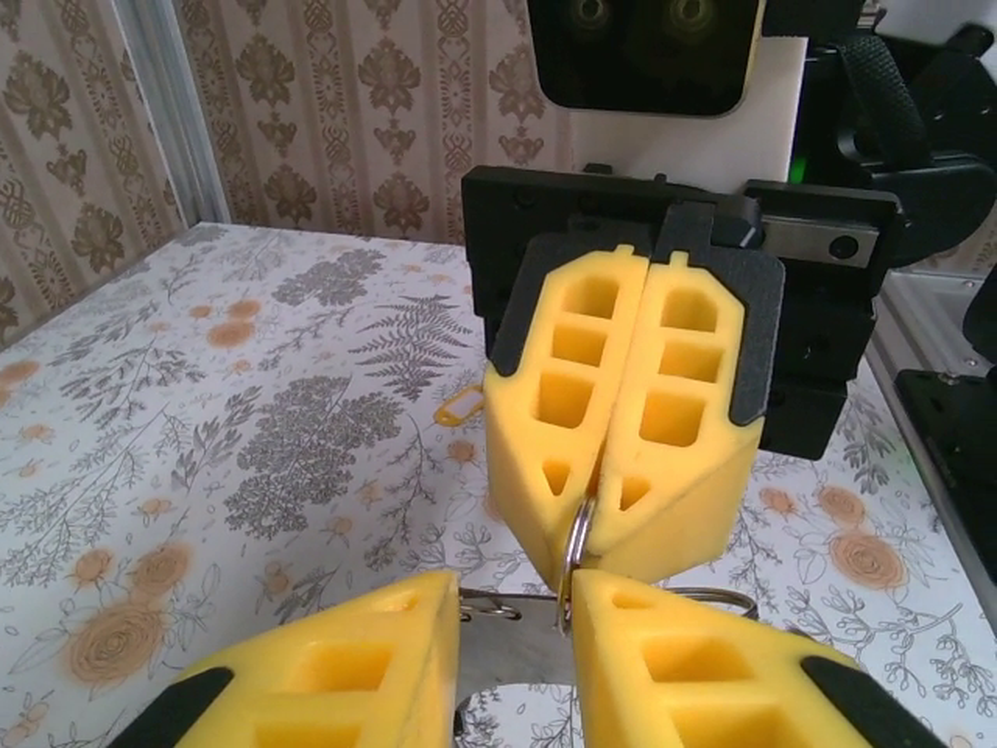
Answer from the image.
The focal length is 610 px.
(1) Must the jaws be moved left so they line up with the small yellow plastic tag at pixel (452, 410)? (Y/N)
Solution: Y.
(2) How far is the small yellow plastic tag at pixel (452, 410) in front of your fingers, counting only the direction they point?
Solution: 31.8 cm.
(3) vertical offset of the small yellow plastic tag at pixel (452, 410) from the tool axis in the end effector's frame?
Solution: Down by 14.5 cm.
